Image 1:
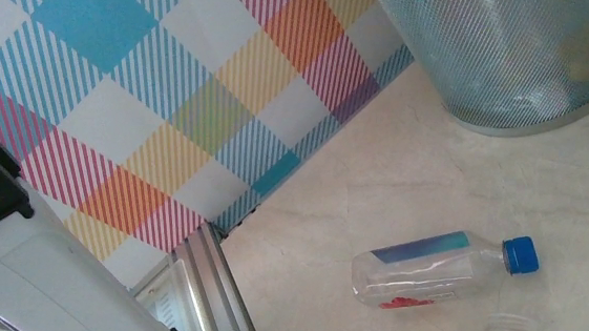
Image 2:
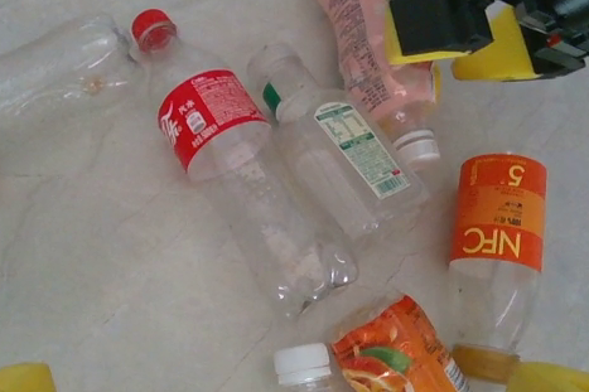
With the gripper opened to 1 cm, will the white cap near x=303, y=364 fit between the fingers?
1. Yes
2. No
2. No
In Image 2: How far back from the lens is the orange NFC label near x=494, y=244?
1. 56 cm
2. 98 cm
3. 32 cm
3. 32 cm
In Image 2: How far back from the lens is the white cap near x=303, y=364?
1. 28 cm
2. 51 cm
1. 28 cm
